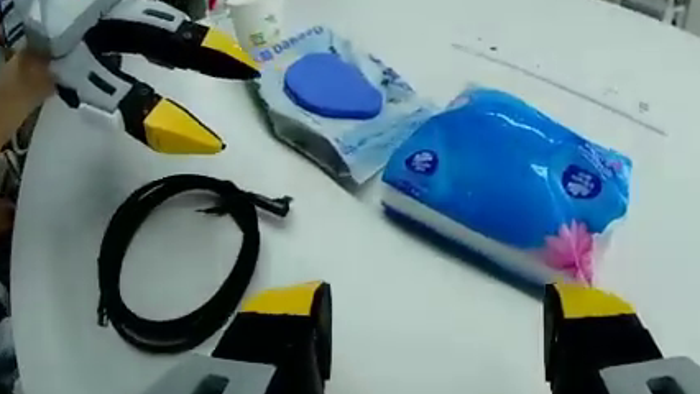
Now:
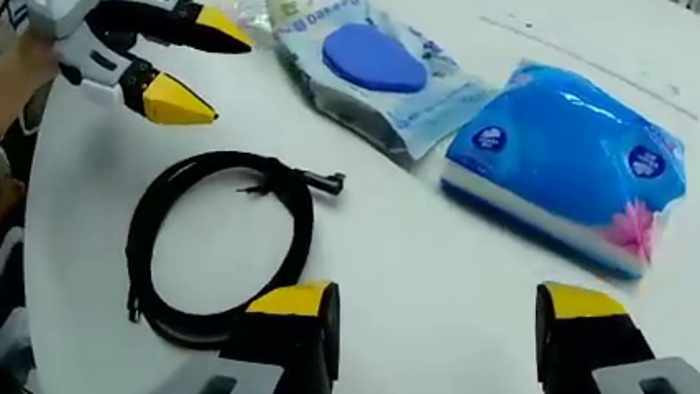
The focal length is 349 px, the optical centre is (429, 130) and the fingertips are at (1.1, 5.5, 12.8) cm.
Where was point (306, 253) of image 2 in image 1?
[252, 269]
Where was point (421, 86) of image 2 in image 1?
[376, 112]
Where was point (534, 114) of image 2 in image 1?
[466, 136]
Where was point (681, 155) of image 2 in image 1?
[626, 173]
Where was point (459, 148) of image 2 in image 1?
[394, 172]
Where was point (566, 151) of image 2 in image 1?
[497, 173]
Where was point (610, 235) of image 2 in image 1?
[546, 258]
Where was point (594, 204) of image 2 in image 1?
[527, 226]
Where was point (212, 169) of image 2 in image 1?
[176, 191]
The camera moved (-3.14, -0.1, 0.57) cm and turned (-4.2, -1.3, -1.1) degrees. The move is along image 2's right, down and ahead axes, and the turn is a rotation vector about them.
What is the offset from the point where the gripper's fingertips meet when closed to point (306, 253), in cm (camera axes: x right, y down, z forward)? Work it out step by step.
Same point in image 1: (252, 269)
Lens distortion: too large to triangulate
Depth: about 15.6 cm
Right of the camera: about -6.0 cm
Down from the camera: about 6.0 cm
Offset = (right, down, depth) - fingertips = (-6.0, 6.0, 15.6) - (1.1, 5.5, 12.8) = (-7.1, 0.5, 2.8) cm
If I closed now, would that point be between the fingertips? no
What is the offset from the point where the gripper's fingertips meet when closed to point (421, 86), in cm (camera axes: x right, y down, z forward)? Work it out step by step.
Same point in image 1: (376, 112)
Lens distortion: small
Corrected for the turn = (376, 112) rotated by (4.2, 1.3, 1.1) degrees = (384, 85)
Disparity in x = 384 - 421 = -37 px
Pixels from centre = 384 - 429 = -45 px
Depth = (focal length * move right - pixels from centre * move ahead) / disparity = (349 * (-3.14) - (-45) * 0.57) / (-37) = (-1095.86 - (-25.65)) / (-37) = -1070.21 / (-37) = 28.9 cm
Right of the camera = (x - centre x) * depth / focal length = (421 - 429) * 28.9 / 349 = -0.7 cm
Down from the camera = (y - centre y) * depth / focal length = (86 - 130) * 28.9 / 349 = -3.6 cm
Offset = (right, down, depth) - fingertips = (-0.7, -3.6, 28.9) - (1.1, 5.5, 12.8) = (-1.8, -9.1, 16.1) cm
If I closed now, would that point be between the fingertips? no
